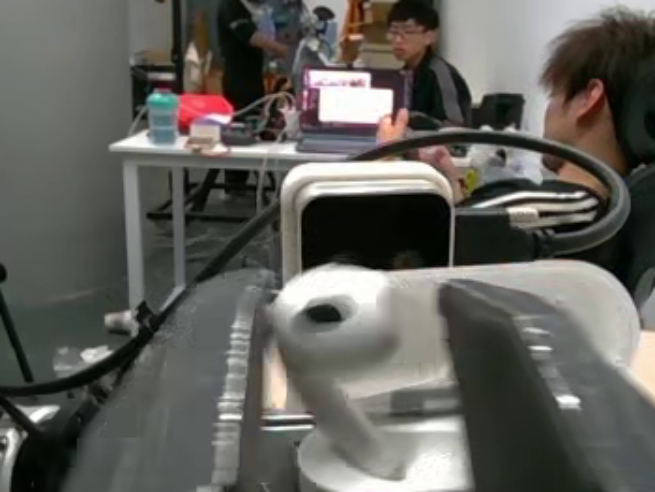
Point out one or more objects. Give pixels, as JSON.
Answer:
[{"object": "desk", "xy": [279, 156]}]

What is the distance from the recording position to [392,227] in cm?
19.5

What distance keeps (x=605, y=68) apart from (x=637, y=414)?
3.629ft

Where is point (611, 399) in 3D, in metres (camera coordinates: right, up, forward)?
(0.027, -0.014, 0.070)

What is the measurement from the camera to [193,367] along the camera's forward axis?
0.071 m

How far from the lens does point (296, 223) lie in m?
0.195

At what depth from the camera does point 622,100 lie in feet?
3.511

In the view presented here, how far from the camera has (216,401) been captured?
6.7cm

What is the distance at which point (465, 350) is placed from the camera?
0.089 m

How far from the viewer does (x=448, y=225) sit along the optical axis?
0.648 feet

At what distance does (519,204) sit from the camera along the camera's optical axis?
8.91 inches

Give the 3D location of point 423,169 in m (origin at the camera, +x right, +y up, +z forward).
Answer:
(0.026, 0.020, 0.197)
